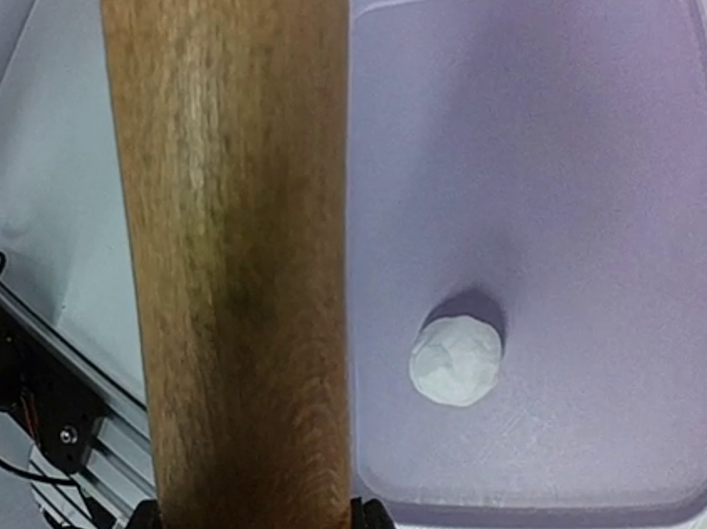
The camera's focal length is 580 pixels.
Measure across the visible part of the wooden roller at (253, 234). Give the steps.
True span: about 2.4 cm
Edge pixels: (130, 235), (341, 234)
Span in the image = sqrt((341 - 130)^2 + (235 - 234)^2) = 211 px
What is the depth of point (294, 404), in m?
0.066
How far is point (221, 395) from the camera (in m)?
0.065
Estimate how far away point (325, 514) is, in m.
0.073
